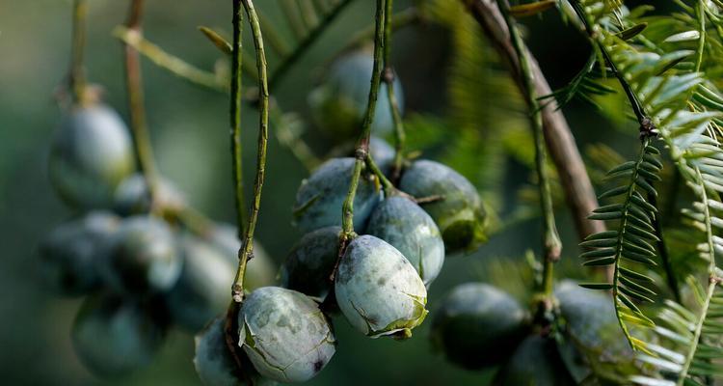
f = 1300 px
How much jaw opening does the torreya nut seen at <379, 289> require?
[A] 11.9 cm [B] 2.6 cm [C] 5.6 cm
[B]
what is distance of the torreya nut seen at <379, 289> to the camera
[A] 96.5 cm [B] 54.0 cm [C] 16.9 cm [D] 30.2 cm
[D]
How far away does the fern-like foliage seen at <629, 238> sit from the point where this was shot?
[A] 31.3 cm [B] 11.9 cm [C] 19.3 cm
[A]
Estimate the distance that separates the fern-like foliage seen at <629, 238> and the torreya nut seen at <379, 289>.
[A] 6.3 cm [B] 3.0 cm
[A]
